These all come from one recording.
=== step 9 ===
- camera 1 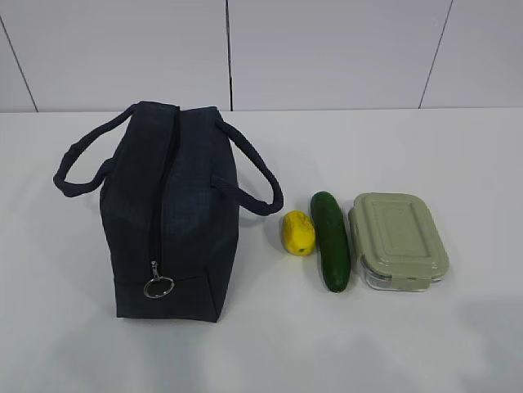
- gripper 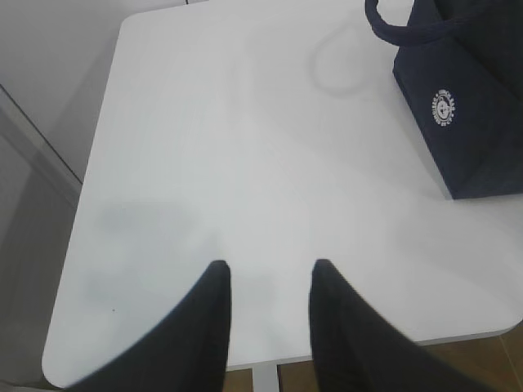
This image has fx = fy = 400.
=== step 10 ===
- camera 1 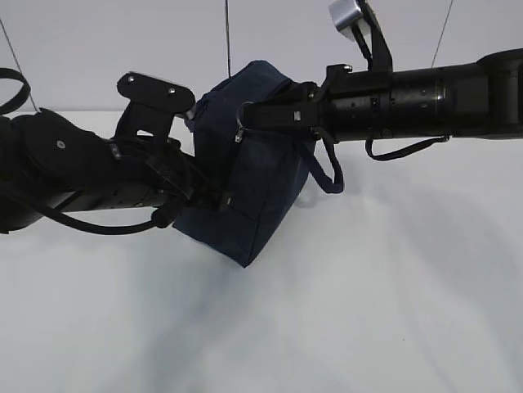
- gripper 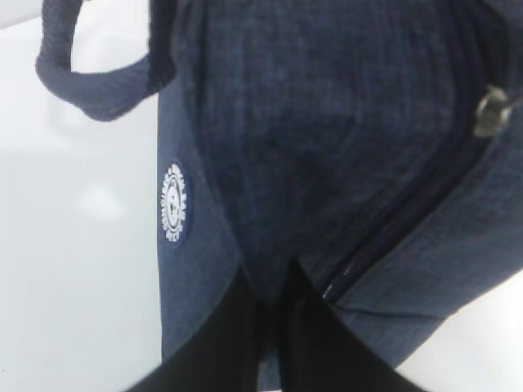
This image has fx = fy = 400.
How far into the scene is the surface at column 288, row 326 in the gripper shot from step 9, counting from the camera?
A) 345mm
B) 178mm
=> A
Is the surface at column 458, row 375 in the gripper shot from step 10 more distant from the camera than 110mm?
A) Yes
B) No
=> A
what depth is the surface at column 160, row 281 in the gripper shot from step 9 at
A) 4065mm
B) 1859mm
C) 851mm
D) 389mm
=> D
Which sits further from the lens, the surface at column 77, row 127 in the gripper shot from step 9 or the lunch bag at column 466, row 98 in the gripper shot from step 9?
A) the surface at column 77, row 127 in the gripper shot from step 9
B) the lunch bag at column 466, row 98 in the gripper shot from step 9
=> A
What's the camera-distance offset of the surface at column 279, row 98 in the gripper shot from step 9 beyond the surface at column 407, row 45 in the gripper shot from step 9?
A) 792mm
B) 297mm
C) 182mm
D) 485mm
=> C
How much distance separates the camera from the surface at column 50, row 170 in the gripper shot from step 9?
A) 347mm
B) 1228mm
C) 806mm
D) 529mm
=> C
